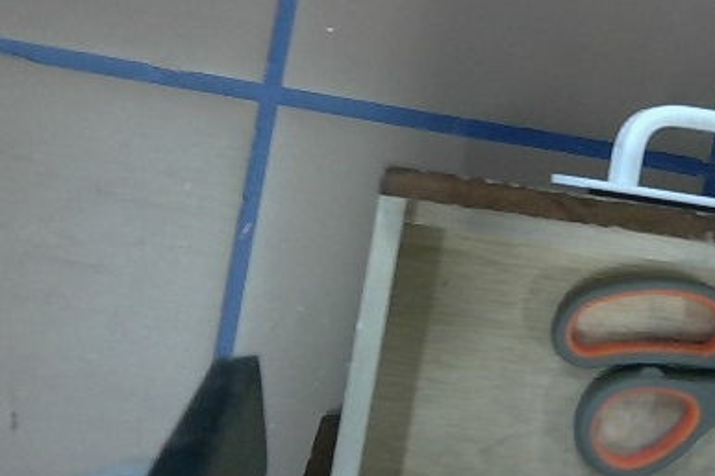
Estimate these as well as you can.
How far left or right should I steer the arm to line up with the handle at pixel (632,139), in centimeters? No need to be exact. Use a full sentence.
Compared with the fingertips, the handle at pixel (632,139) sits off to the side by 5 centimeters right.
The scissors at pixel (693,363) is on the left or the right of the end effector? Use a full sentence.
Measured against the claw, the scissors at pixel (693,363) lies right.
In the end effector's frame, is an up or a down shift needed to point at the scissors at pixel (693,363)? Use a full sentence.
To aim directly at the scissors at pixel (693,363), the end effector must shift, in its own frame, down.
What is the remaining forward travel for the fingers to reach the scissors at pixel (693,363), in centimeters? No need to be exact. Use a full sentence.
Along the tool axis, the scissors at pixel (693,363) sits beyond the tool tip by 17 centimeters.
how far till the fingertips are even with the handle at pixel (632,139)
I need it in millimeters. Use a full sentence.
Along the tool axis, the handle at pixel (632,139) sits beyond the tool tip by 151 millimeters.
